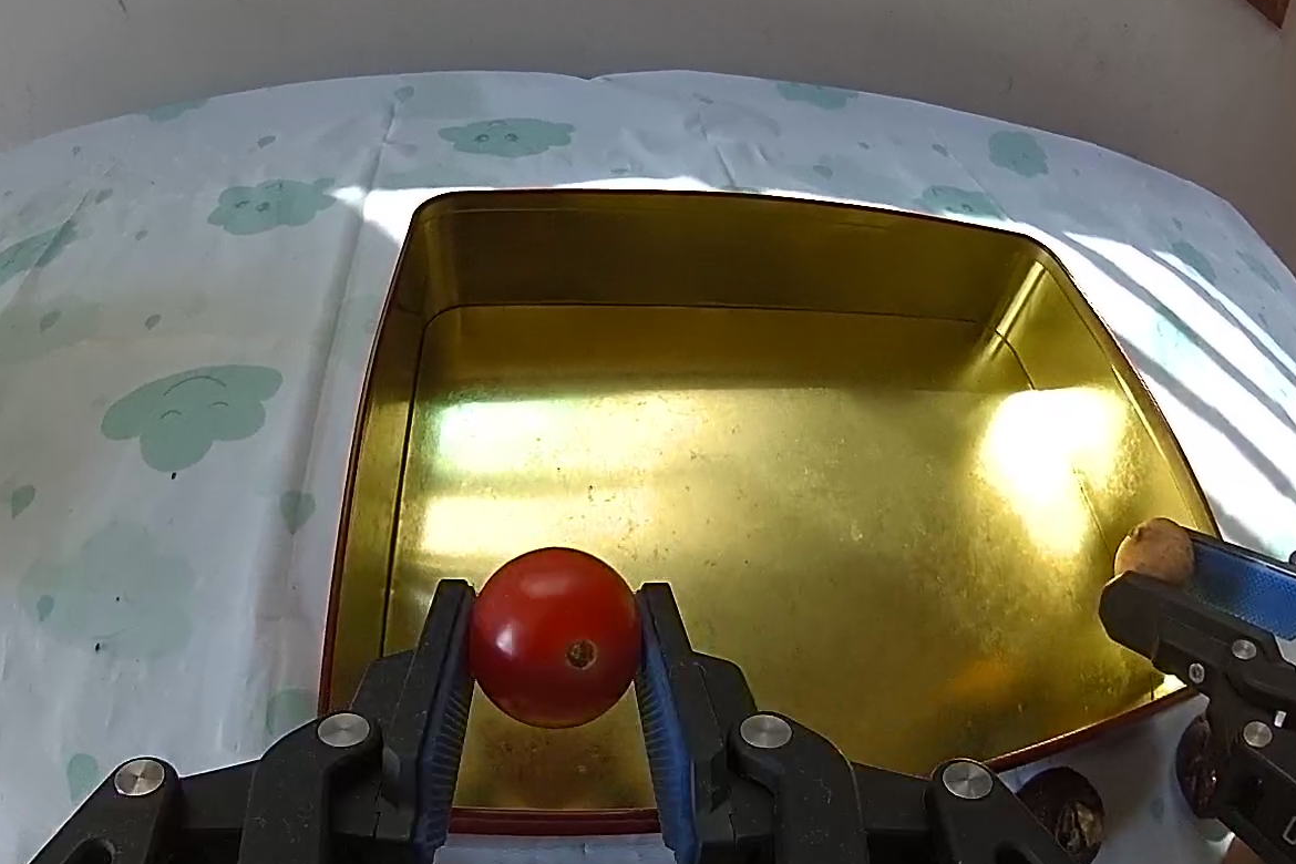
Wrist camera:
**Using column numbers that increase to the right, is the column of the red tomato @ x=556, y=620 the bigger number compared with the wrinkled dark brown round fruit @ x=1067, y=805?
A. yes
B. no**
B

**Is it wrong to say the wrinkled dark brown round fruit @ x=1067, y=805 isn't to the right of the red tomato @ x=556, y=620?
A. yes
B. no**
A

